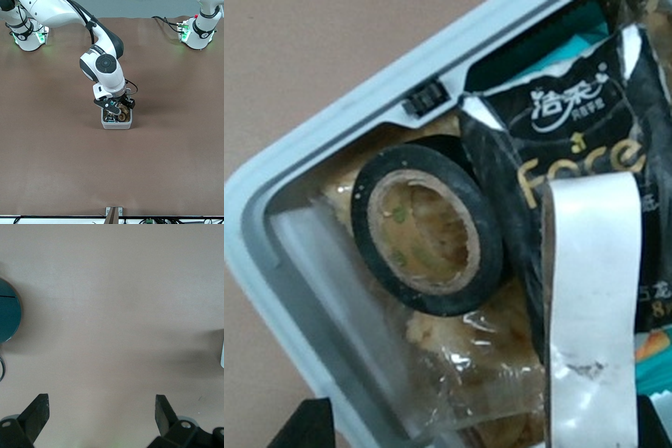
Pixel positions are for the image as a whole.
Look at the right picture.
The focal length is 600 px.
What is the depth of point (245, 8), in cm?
28.0
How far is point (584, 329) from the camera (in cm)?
12.7
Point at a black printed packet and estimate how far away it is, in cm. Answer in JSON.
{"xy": [590, 156], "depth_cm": 14.4}
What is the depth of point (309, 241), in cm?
19.5
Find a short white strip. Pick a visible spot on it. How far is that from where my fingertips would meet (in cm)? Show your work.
Where the fingertips would meet: pixel (477, 416), depth ≈ 16.4 cm
Short white strip: pixel (590, 318), depth ≈ 12.6 cm
Forward = object depth - fingertip depth = 12.6 - 16.4 = -3.8 cm
Right of the fingertips ≈ 2.6 cm
Down from the fingertips ≈ -3.4 cm
Distance = √(forward² + right² + down²) = √((-3.8)² + 2.6² + (-3.4)²) = 5.7 cm
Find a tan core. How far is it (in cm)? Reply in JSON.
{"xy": [425, 232], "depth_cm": 18.2}
